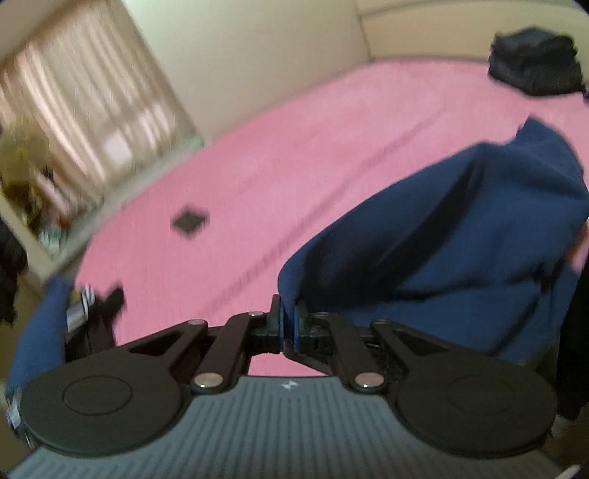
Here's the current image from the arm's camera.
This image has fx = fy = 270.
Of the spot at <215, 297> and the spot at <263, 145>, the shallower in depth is the spot at <215, 297>.
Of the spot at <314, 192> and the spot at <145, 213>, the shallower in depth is the spot at <314, 192>.
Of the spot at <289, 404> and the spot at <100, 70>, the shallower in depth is the spot at <289, 404>.
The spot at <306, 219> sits 49.1 centimetres from the camera.
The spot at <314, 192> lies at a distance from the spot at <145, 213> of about 70.3 centimetres.
